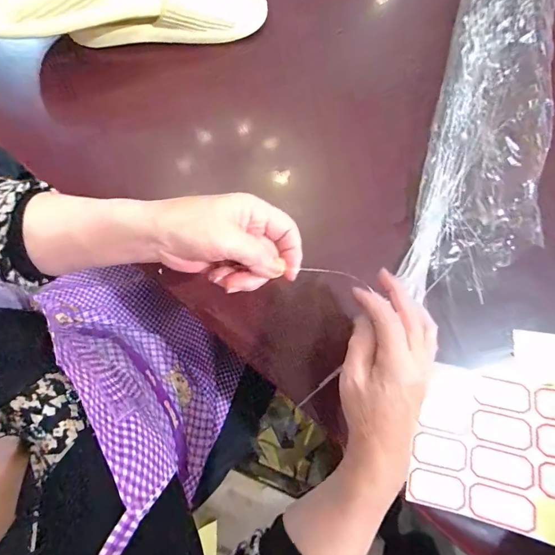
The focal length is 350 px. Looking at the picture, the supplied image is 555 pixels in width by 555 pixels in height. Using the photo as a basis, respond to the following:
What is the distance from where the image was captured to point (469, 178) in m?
0.421

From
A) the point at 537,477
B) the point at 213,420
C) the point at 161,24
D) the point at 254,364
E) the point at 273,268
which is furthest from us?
the point at 254,364

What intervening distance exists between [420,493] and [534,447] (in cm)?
11.9

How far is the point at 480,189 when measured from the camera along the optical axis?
416mm

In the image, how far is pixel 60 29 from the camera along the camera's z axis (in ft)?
1.205

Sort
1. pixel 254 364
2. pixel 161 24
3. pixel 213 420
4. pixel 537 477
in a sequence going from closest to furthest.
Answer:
pixel 537 477
pixel 161 24
pixel 213 420
pixel 254 364

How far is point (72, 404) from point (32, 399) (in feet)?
0.082

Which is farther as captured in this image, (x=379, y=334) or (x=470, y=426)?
(x=470, y=426)

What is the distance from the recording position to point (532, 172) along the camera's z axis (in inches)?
15.54

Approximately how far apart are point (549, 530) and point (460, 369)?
0.471 feet

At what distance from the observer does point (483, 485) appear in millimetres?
378

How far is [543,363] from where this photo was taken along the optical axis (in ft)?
1.330

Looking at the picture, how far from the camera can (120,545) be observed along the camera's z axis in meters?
0.206

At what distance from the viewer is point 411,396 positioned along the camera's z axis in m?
0.274

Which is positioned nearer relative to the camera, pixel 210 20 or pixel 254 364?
pixel 210 20

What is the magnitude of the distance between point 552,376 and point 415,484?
183 mm

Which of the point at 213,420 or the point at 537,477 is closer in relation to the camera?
the point at 537,477

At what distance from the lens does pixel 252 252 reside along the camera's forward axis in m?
0.260

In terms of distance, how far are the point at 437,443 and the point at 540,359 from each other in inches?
5.65

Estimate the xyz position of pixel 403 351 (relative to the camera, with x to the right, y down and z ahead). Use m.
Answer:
(0.095, 0.055, 0.284)

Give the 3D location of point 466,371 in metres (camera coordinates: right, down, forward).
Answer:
(0.200, 0.098, 0.405)

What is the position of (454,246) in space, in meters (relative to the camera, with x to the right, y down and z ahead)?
(0.200, -0.038, 0.421)
